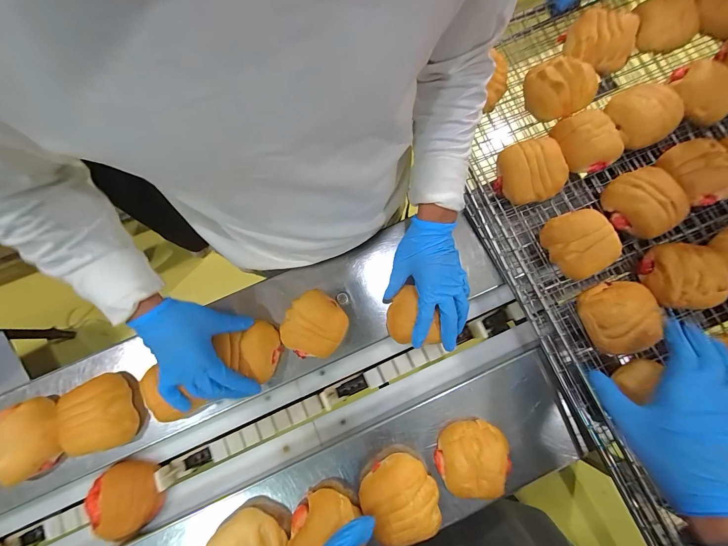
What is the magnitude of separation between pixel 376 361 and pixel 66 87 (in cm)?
45.0

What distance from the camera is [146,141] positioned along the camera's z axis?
19.8 cm

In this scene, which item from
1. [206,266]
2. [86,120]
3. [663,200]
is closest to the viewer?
[86,120]

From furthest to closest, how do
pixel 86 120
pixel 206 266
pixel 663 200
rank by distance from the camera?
pixel 206 266 > pixel 663 200 > pixel 86 120

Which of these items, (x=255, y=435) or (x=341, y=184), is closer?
(x=341, y=184)

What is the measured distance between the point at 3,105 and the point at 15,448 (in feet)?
1.519

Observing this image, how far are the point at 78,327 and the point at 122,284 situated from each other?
1.481 metres

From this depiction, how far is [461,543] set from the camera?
0.446 metres

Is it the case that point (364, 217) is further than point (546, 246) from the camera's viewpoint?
No

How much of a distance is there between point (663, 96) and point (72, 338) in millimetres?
2013

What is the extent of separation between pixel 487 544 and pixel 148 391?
1.644 ft

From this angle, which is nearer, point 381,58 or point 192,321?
point 381,58

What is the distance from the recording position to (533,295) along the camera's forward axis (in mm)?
454

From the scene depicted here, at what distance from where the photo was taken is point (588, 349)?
445 mm

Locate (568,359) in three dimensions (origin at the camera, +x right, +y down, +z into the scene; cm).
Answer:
(28.4, 12.0, 44.2)

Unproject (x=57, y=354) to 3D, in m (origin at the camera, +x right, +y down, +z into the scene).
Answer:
(-1.309, 0.347, 1.354)

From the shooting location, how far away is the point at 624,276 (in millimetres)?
463

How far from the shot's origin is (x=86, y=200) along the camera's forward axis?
13.72 inches

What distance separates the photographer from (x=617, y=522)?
1.154 m

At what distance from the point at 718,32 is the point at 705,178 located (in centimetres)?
29.0

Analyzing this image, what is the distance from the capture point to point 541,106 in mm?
484

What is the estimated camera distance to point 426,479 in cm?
40.2

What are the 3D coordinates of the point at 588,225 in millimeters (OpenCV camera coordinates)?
(300, -63, 423)
